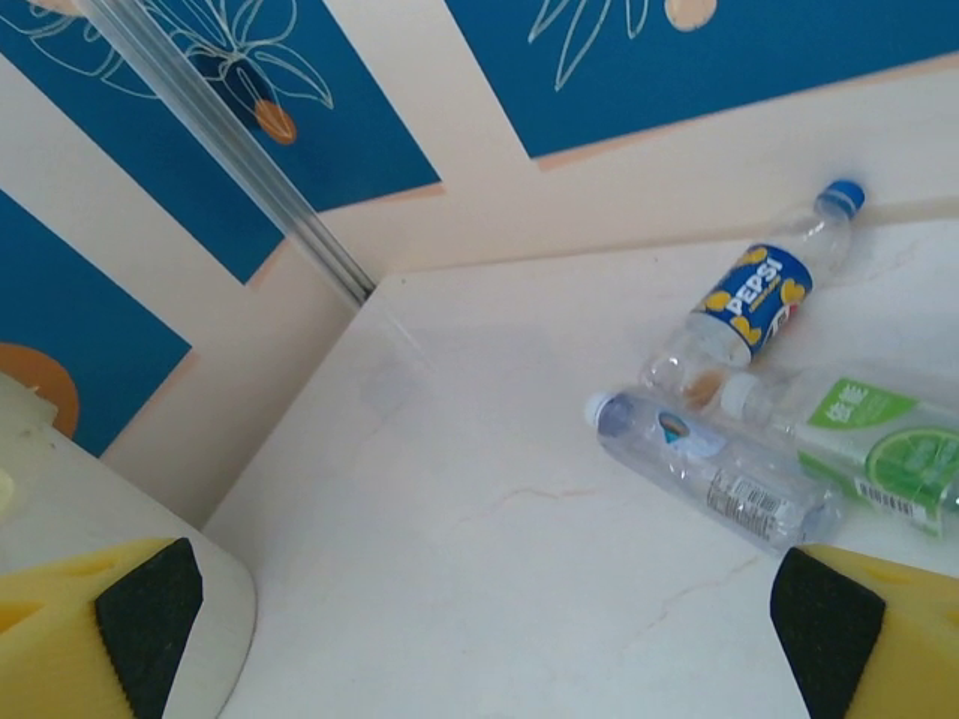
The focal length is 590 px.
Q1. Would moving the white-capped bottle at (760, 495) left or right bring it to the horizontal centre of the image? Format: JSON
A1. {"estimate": "left"}

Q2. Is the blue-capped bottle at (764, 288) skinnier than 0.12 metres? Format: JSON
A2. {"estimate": true}

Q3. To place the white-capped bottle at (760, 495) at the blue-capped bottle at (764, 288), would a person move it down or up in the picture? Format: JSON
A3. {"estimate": "up"}

